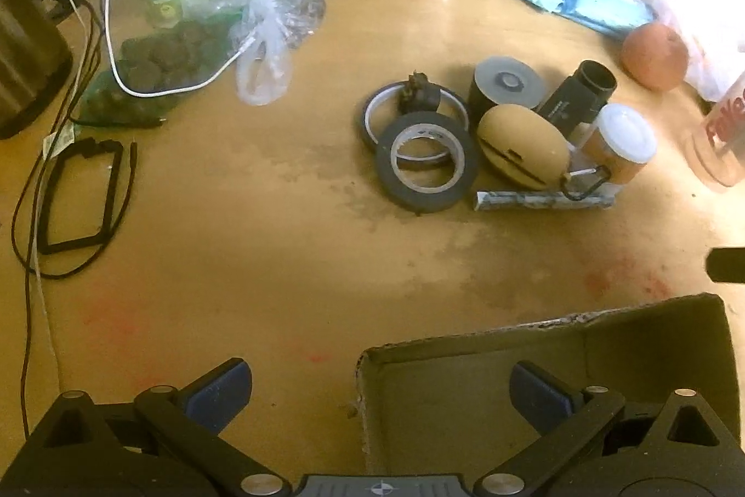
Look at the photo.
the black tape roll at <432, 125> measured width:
7.3 cm
